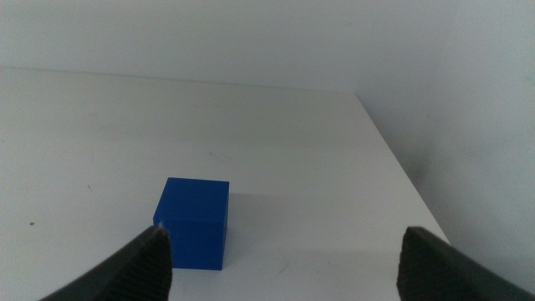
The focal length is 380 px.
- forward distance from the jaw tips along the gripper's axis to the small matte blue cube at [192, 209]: 0.14 metres
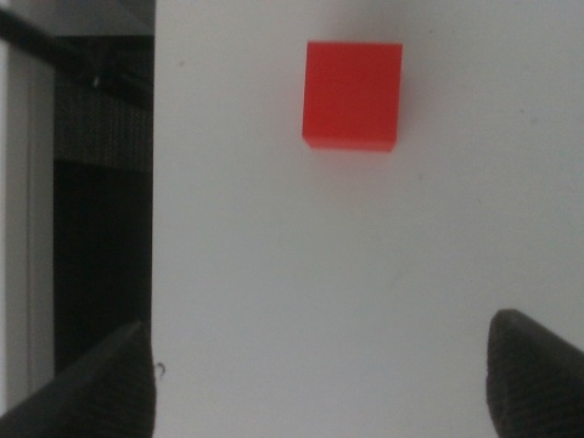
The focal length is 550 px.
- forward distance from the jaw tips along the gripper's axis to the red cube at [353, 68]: 0.18 metres
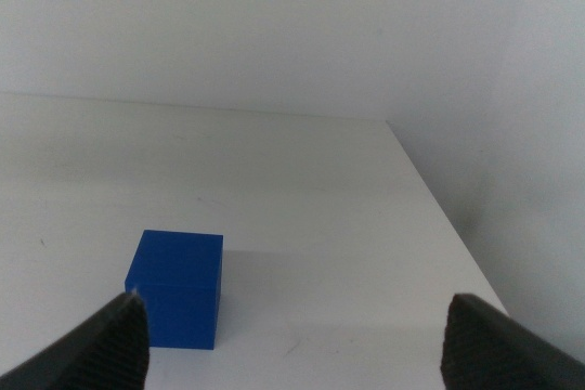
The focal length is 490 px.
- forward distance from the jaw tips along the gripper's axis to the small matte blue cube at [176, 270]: 0.15 metres
